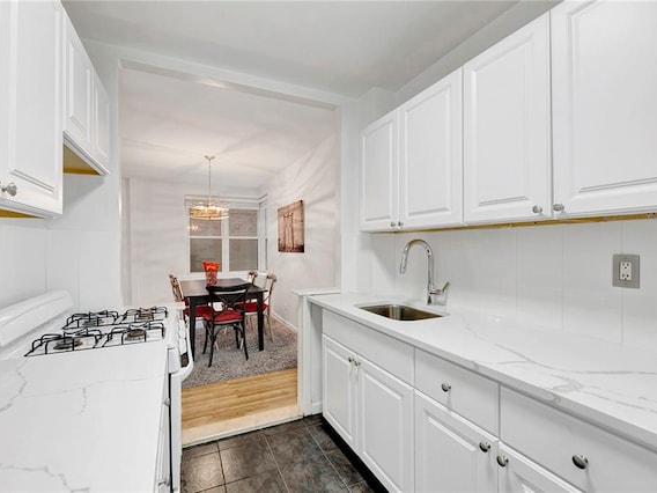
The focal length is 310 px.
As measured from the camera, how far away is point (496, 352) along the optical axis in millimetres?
1062

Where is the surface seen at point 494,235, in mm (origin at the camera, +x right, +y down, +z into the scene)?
(838, -55, 1622)

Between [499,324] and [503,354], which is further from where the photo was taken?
[499,324]

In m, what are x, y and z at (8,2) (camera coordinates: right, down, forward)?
(-0.79, -0.60, 0.72)

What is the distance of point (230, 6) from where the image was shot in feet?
4.88

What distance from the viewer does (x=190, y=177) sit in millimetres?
5044

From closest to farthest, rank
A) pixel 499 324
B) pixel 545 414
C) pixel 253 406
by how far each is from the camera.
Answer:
pixel 545 414 < pixel 499 324 < pixel 253 406

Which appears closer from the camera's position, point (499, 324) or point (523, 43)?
point (523, 43)

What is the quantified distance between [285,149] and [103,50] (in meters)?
2.30

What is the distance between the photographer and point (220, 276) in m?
5.73

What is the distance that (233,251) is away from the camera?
595 centimetres

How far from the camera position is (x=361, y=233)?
236 cm

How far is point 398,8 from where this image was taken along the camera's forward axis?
1.54 m

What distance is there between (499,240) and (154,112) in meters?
2.93

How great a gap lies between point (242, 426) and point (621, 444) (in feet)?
6.45

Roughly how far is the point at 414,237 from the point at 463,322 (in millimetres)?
793

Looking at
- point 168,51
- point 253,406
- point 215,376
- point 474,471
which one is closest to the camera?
point 474,471

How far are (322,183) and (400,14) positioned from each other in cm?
219

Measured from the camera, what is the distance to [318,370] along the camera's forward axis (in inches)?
89.0

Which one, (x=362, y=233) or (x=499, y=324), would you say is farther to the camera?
(x=362, y=233)

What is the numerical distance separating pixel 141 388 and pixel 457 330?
1.16 m

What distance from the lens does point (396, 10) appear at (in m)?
1.56

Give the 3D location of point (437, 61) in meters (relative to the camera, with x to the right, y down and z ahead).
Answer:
(0.69, -1.17, 2.01)
